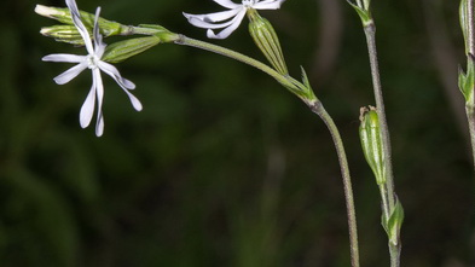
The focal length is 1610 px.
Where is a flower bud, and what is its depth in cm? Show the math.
Location: (85, 18)
Edges: (35, 11), (127, 29)
Apparent size = sqrt((127 - 35)**2 + (29 - 11)**2) = 94 px
True size ~ 1.5 cm
Distance from the camera = focal length * true size / apparent size = 1610 * 1.5 / 94 = 25.7 cm
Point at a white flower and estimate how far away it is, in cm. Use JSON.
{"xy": [91, 65], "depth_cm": 25.0}
